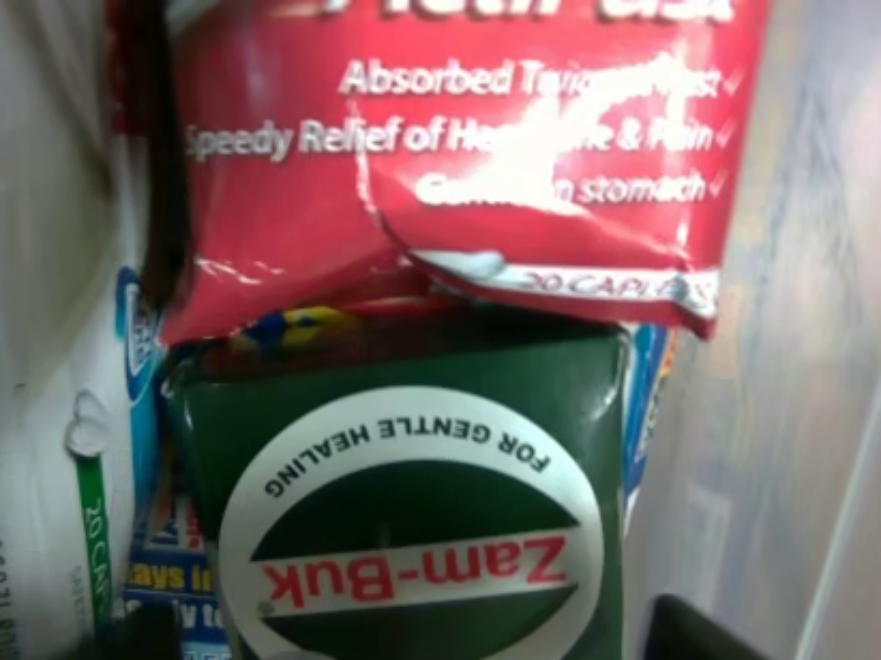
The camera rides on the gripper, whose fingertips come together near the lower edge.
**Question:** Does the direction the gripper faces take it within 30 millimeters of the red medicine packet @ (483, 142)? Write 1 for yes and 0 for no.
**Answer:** 0

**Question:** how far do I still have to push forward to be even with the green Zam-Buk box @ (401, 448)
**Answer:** Projected onto the approach axis, the distance from the fingertips to the green Zam-Buk box @ (401, 448) comes to 0.9 centimeters.

